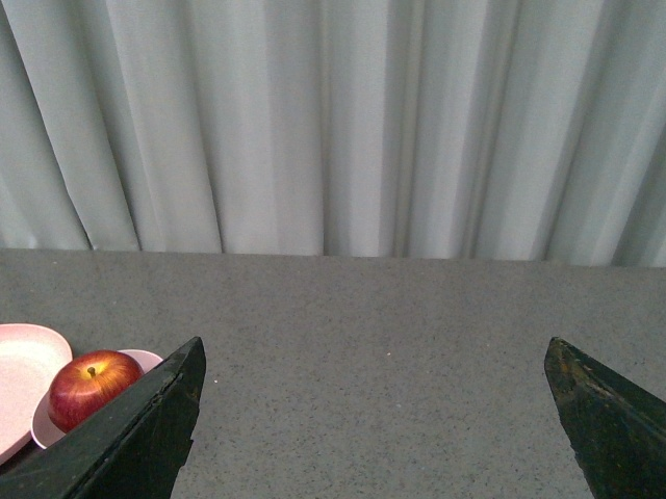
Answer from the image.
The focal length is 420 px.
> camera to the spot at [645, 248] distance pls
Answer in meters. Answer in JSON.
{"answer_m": 0.679}
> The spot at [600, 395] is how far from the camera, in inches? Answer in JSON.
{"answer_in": 3.2}
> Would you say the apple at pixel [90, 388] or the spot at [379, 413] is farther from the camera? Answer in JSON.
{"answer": "spot at [379, 413]"}
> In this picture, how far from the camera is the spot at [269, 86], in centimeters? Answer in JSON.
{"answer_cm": 56.5}
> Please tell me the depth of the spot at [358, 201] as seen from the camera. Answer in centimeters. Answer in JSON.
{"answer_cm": 67.1}
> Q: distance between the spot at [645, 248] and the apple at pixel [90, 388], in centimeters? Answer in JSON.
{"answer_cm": 80.4}
